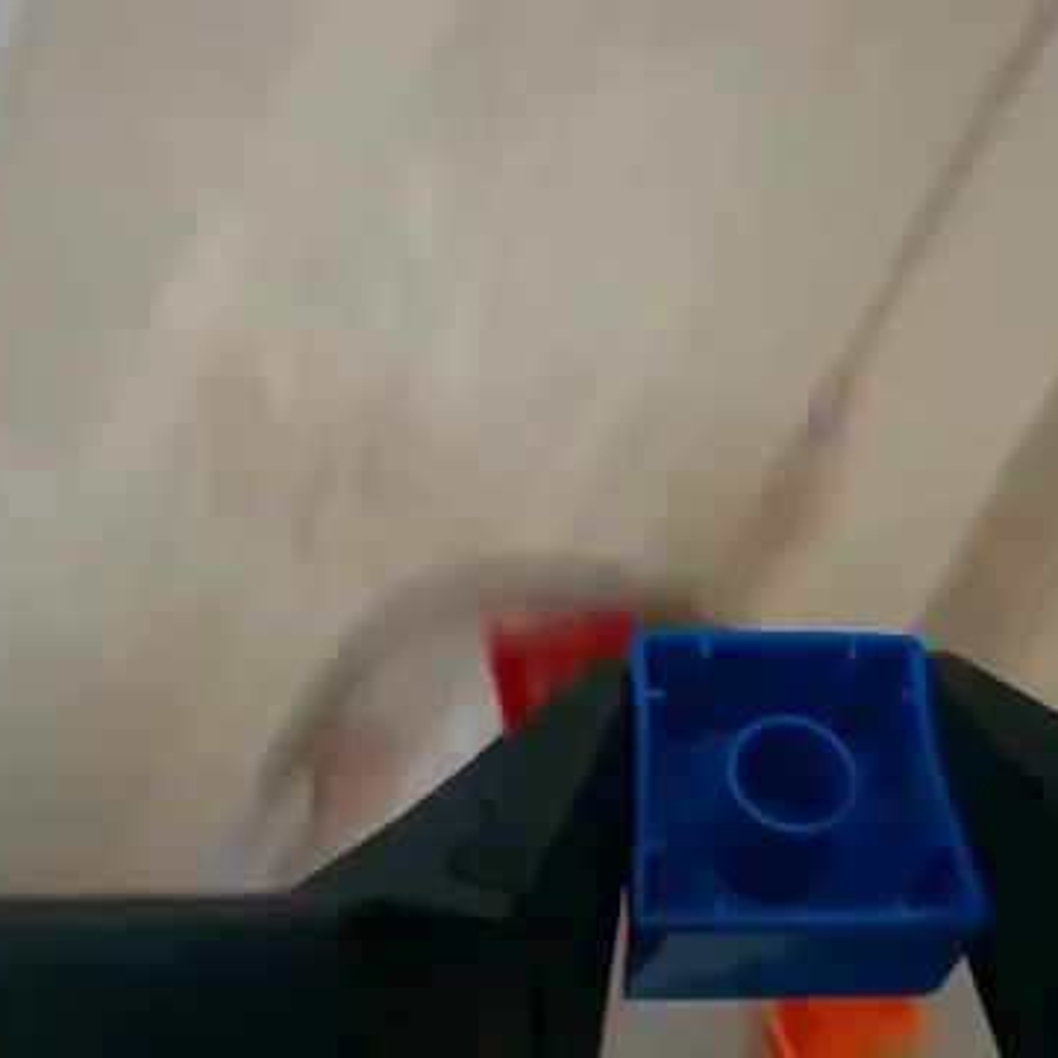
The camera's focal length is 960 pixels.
Let's figure out how wide the small blue cube brick is. A rough figure will do.
Answer: 29 mm
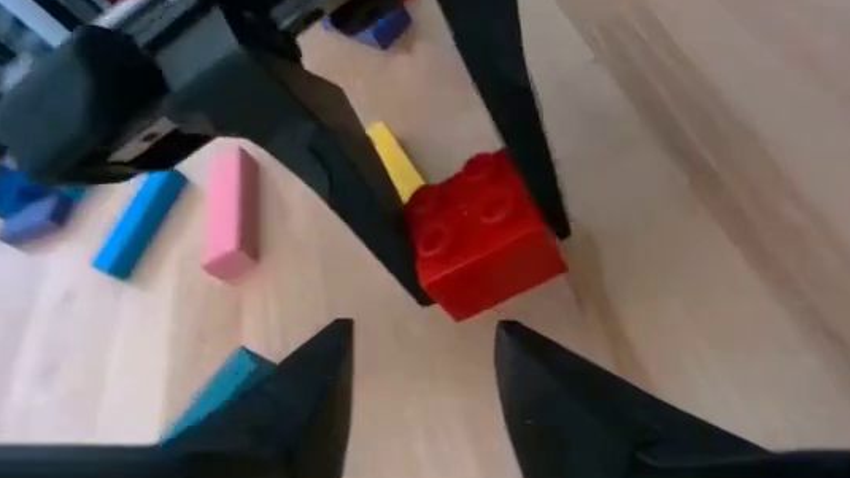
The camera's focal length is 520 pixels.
Let's figure out how wide the red block at (485, 246) is. A rough figure will do.
Answer: 30 mm
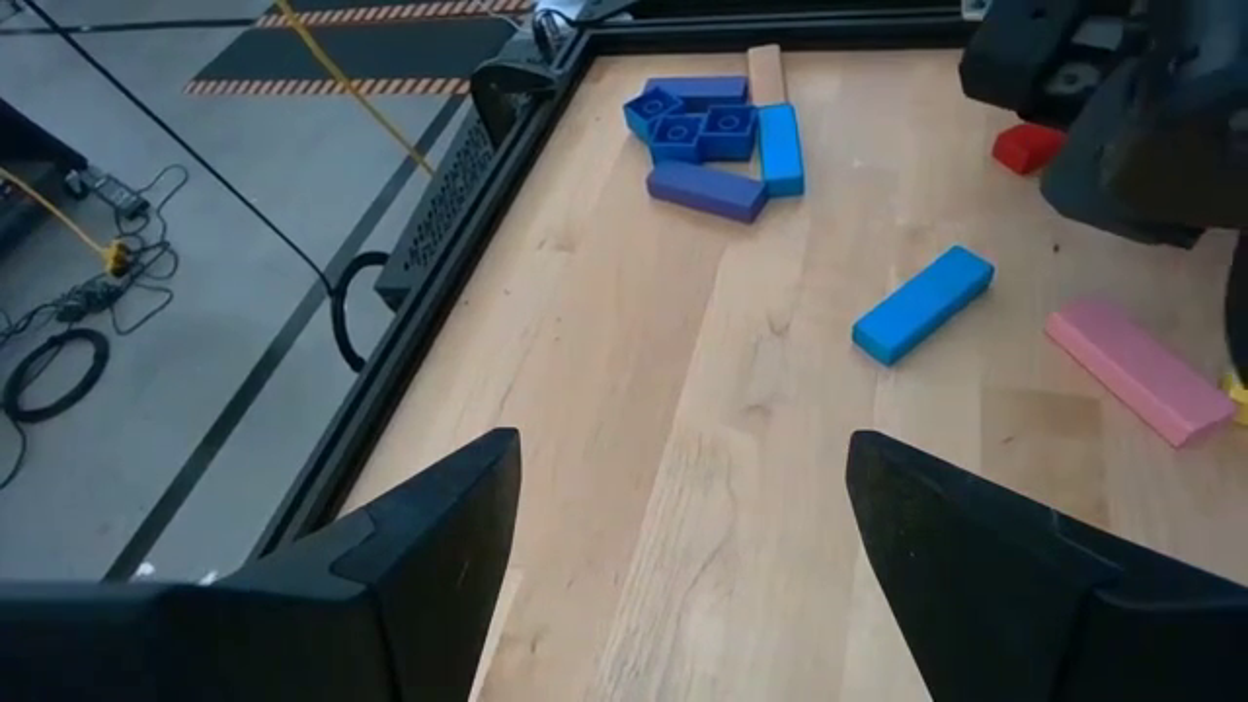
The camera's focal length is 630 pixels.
Let's figure out how wide the pink brick is. A rough figure will do.
Answer: 29 mm
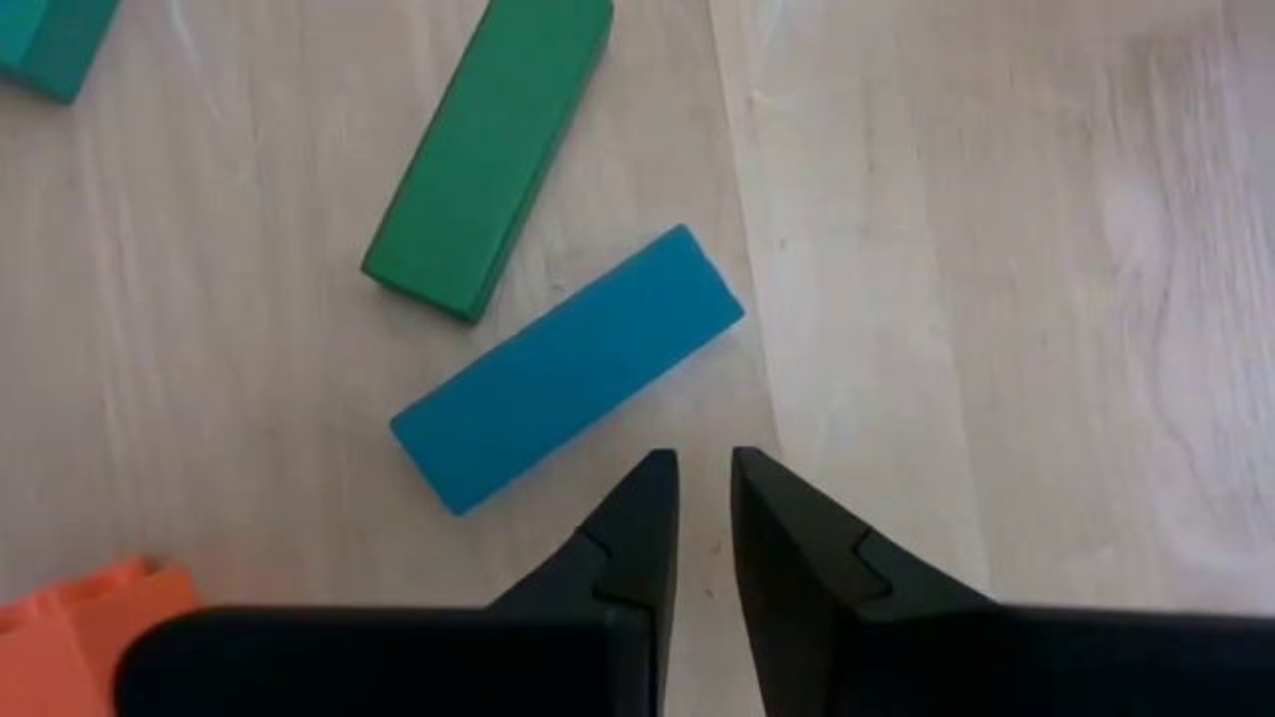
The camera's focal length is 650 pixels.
Let's figure out how wide the blue bar at (622, 331) is. A rough figure will do.
Answer: 23 mm
